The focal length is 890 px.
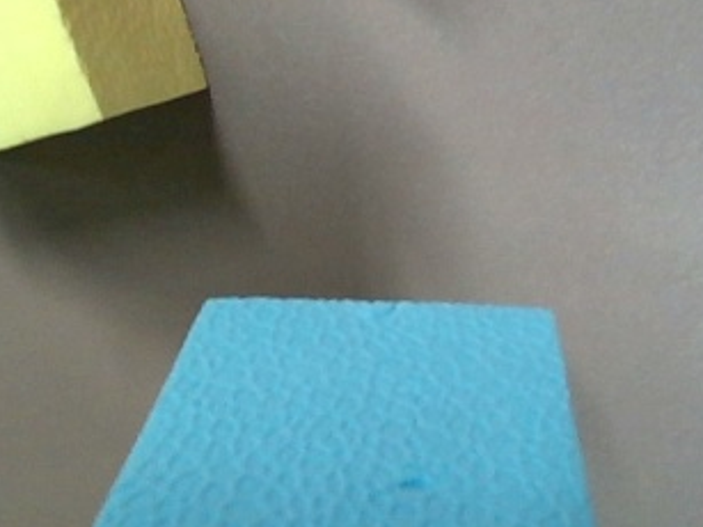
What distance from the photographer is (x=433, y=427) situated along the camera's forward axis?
0.120 metres

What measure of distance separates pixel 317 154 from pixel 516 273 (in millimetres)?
57

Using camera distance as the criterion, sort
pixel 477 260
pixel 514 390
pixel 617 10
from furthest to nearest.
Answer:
pixel 477 260
pixel 617 10
pixel 514 390

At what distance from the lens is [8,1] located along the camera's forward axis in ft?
0.510

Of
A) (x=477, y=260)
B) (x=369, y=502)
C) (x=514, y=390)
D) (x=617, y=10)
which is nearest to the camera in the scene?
(x=369, y=502)

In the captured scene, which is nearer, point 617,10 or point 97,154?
point 617,10

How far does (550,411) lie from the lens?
0.123 metres

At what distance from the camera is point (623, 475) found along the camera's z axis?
228mm

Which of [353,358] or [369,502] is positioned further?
[353,358]

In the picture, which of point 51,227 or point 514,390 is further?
point 51,227

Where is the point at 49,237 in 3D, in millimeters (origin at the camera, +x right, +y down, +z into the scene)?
(-76, -7, 233)

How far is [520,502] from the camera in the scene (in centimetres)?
10.7

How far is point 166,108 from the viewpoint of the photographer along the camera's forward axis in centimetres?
21.9

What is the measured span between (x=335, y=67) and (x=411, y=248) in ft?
0.155

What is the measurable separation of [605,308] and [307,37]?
98 millimetres

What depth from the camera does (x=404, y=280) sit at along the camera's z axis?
0.222 m

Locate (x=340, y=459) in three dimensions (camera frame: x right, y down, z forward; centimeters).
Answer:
(-0.1, 2.5, 11.5)

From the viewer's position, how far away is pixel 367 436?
11.9 cm

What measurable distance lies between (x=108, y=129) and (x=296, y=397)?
12.0 centimetres

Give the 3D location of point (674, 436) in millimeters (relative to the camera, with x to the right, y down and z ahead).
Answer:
(83, 45, 223)

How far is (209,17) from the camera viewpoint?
0.211 metres

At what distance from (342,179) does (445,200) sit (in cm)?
2.6

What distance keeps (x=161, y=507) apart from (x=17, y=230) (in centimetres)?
14.5
